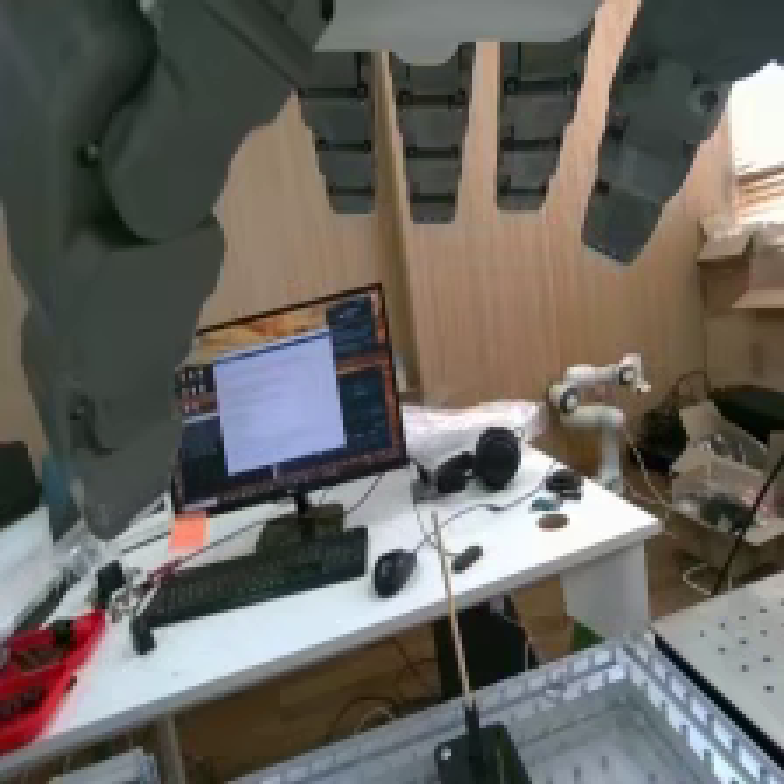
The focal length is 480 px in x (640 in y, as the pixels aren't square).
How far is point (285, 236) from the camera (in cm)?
255.5
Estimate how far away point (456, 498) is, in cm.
109.3
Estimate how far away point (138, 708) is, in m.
0.694
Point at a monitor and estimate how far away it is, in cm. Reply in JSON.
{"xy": [292, 400], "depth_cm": 108.0}
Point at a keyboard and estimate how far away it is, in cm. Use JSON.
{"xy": [288, 568], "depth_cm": 93.7}
